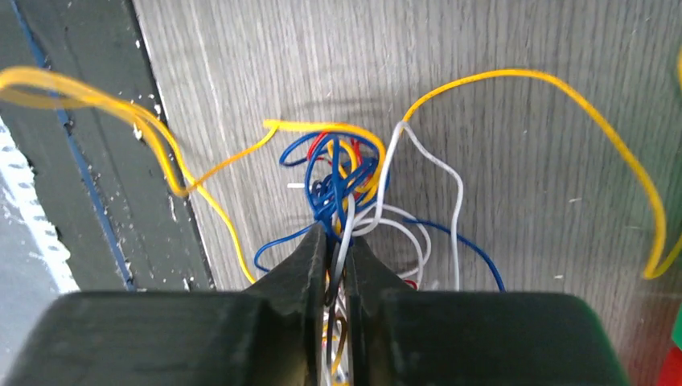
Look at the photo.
Estimate the distance from the camera to the spot at (449, 264). (in cm) Number only.
16
What is the depth value of the spot at (105, 236) in cm? Number only.
21
Of the spot at (605, 232) and the spot at (84, 208), which lies nearer to the camera?
spot at (605, 232)
Are the camera and the spot at (523, 143) less than 6 centimeters apart? Yes or no?
No
